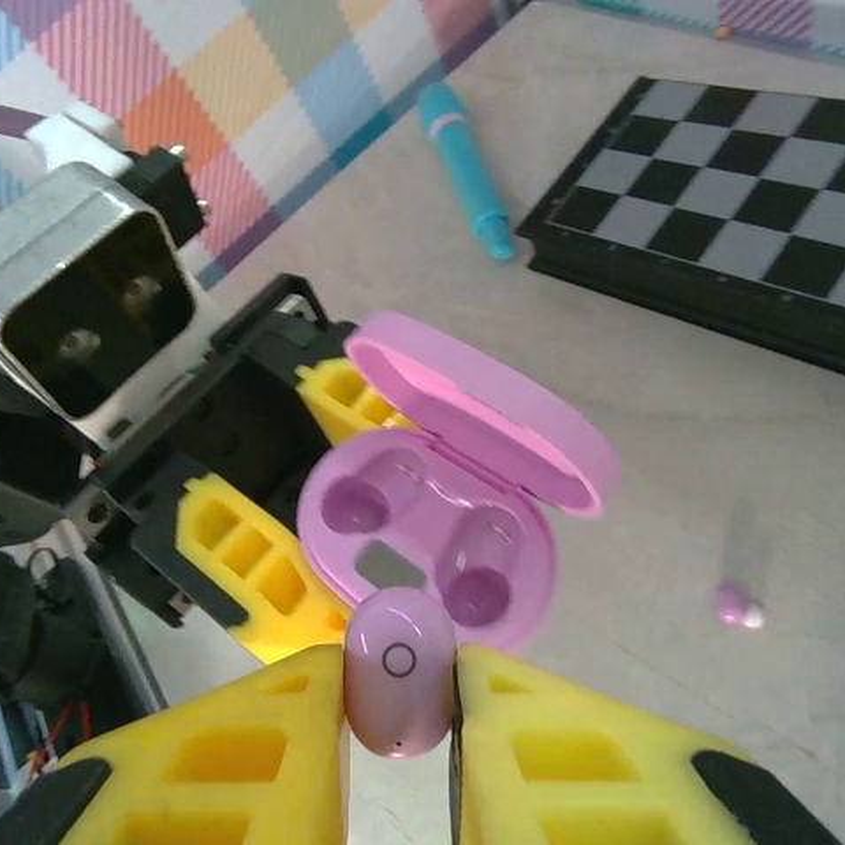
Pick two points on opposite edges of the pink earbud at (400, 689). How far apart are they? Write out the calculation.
Physical size: about 2.2 cm
Opposite edges: (400, 587), (400, 757)
Apparent size = 757 - 587 = 170 px
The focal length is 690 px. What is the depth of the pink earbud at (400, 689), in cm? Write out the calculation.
Depth = focal length * physical size / apparent size = 690 * 2.2 / 170 = 8.9 cm
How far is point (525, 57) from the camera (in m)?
0.705
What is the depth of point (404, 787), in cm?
39.9
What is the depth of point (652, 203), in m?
0.489
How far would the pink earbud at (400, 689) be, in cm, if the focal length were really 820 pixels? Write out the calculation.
Depth = focal length * physical size / apparent size = 820 * 2.2 / 170 = 10.6 cm
